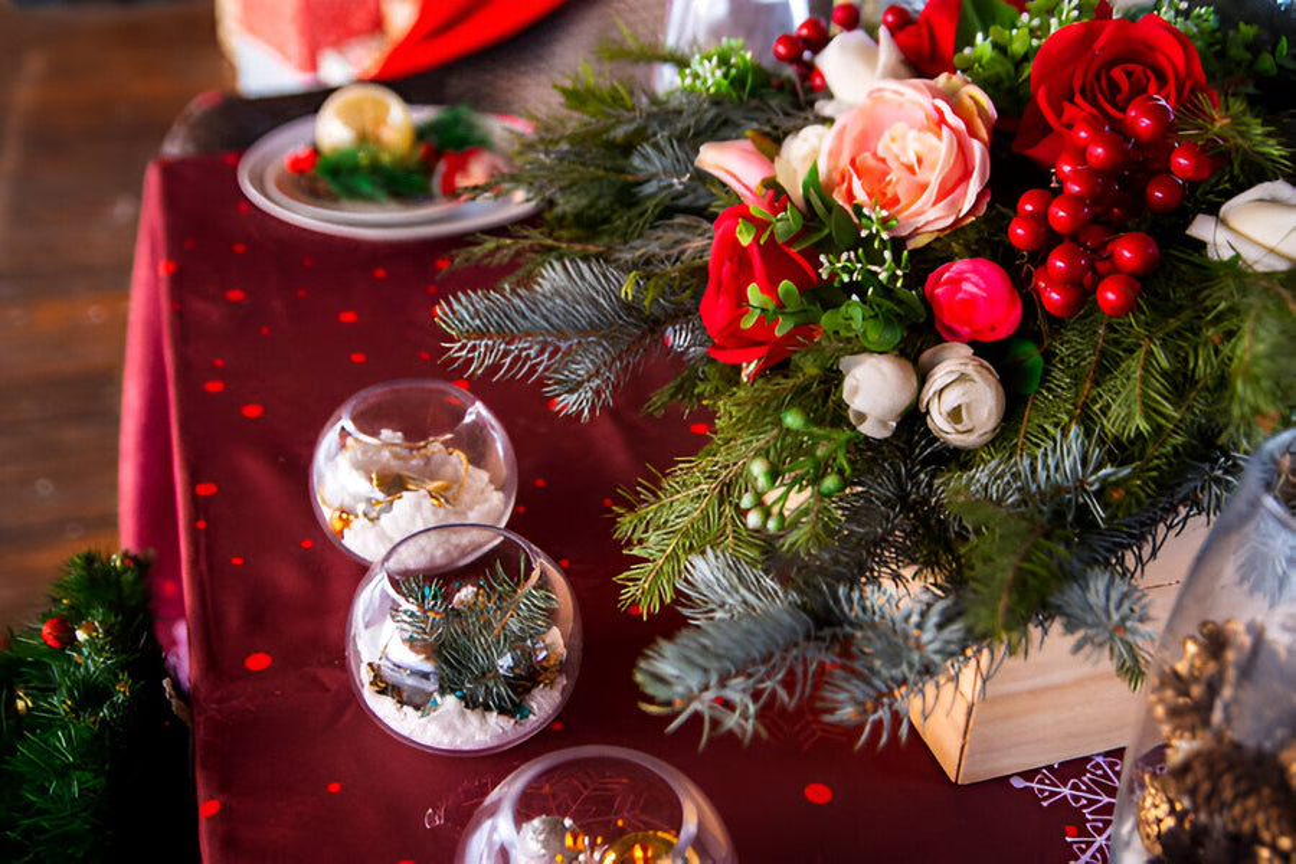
The clear glass bowl at x=462, y=640 — how wide is it in reality? Reply in plain English.
Something like 122 millimetres.

What does the white ceramic plate measure lengthwise? Reply in plain English.
Around 237 millimetres long.

Camera-wise, the clear glass bowl at x=462, y=640 or the white ceramic plate, which is closer? Reply in plain English.
Looks like the clear glass bowl.

Distance from the wooden crate at x=1044, y=696 to the white ceramic plate at x=367, y=215? Reply in plain English.
It's about 680 millimetres.

